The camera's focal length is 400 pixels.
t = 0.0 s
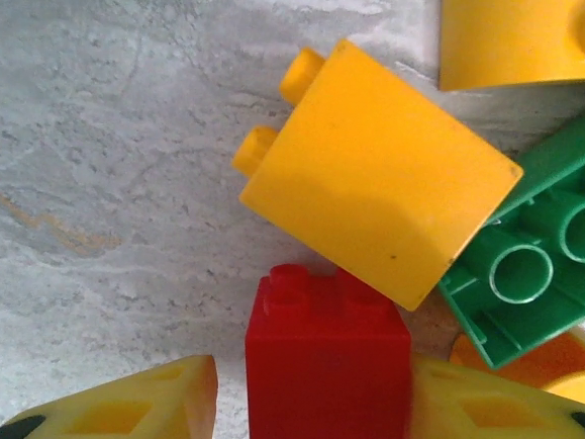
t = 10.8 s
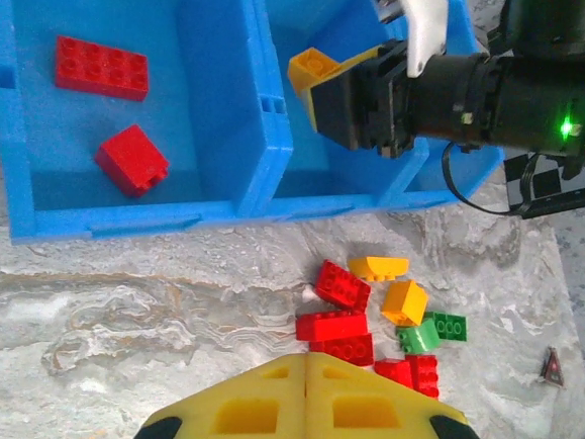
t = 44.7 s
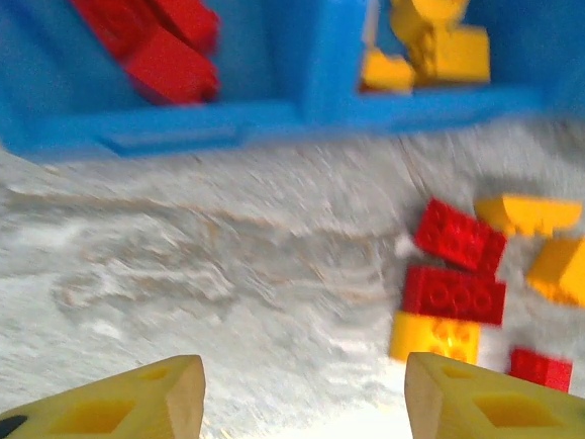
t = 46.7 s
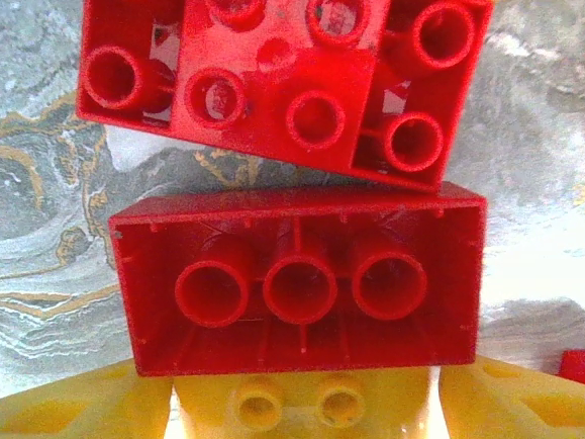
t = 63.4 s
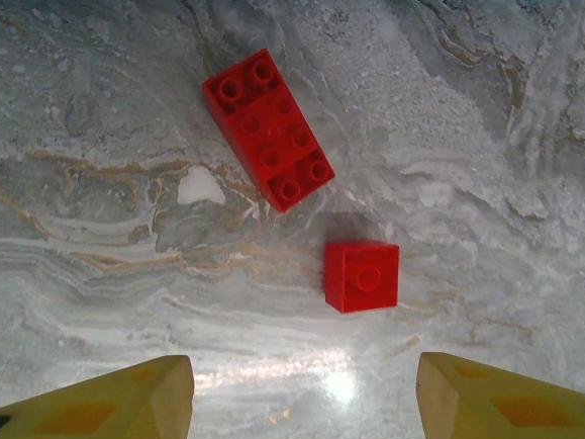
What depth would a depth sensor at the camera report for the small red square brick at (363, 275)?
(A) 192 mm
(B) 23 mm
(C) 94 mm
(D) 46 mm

(A)

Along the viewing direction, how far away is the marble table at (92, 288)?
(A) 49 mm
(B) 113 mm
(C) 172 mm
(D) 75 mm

(C)

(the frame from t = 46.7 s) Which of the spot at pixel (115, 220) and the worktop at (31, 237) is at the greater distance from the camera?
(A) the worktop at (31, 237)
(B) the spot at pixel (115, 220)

(A)

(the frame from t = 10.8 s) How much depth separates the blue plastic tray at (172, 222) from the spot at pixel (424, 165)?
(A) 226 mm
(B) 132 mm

(A)

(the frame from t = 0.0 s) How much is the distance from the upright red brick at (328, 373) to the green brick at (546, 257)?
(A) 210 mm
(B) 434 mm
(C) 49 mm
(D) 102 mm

(C)

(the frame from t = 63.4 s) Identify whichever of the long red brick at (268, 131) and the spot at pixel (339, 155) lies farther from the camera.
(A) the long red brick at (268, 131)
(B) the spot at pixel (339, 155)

(B)

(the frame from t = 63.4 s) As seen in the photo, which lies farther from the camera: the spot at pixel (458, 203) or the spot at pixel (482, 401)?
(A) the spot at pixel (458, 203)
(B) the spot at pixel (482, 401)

(A)

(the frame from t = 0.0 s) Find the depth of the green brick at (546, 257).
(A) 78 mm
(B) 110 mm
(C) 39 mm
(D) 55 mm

(A)

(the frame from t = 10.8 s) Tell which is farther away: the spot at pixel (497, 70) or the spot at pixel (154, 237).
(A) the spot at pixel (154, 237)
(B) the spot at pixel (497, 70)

(A)

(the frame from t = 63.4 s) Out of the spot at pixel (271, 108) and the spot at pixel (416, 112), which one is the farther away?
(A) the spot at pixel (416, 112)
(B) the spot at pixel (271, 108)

(A)

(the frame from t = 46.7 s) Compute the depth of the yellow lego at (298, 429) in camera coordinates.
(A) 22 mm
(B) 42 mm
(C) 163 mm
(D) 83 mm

(D)

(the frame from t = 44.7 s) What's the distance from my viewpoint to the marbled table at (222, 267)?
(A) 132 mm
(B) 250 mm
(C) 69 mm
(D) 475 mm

(B)

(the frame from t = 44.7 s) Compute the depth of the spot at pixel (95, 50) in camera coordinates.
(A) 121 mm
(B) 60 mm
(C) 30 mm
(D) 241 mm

(D)

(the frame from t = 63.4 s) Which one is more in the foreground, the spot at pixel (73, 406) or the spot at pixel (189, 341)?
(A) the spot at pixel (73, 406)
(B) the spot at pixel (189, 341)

(A)

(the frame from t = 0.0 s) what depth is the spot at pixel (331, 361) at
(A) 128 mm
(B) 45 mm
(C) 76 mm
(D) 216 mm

(C)

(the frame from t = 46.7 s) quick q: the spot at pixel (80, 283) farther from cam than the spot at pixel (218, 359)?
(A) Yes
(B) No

(A)

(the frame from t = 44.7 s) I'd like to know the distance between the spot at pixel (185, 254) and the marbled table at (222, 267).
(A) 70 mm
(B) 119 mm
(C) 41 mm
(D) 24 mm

(D)

